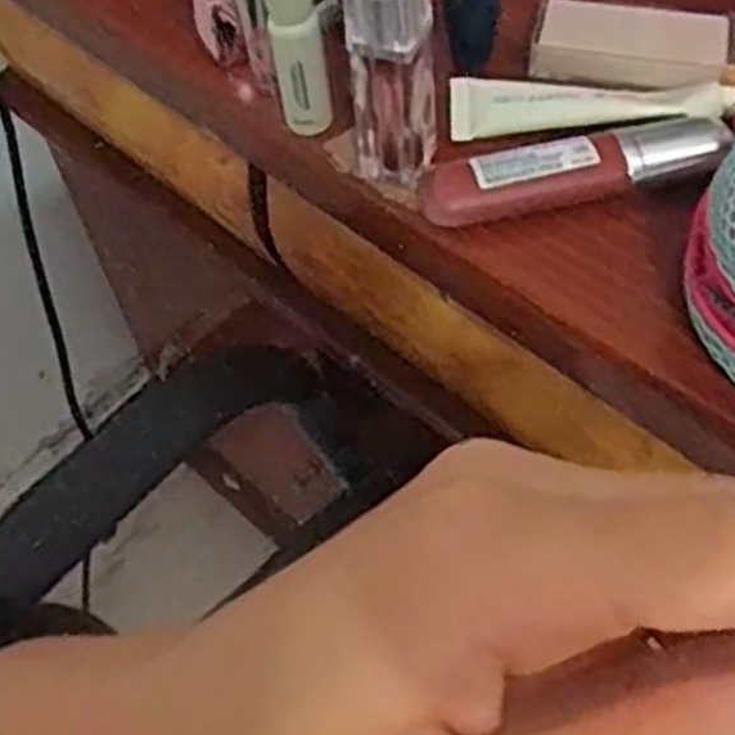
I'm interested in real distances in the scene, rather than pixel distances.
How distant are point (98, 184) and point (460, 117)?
437mm

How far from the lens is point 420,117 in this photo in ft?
1.024

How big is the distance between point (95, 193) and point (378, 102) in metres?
0.458

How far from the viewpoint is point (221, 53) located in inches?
14.29

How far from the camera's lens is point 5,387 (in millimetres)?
906

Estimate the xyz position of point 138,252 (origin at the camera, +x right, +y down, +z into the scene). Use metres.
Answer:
(-0.181, -0.092, 0.776)

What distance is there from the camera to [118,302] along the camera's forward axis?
806 millimetres

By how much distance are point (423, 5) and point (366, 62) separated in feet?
0.086

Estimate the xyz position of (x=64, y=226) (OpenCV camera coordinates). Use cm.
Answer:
(-22.6, -10.6, 73.3)

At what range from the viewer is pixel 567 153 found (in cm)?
31.4

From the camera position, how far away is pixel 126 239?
76.3 centimetres

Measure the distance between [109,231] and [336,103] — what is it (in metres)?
0.451

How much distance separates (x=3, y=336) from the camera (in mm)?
875

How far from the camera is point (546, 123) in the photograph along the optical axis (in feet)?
1.096

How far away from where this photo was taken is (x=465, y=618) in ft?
0.425

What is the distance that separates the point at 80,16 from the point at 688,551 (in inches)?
15.00

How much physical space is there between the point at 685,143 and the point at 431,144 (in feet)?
0.274

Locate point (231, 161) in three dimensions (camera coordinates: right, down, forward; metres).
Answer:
(-0.062, -0.095, 0.448)
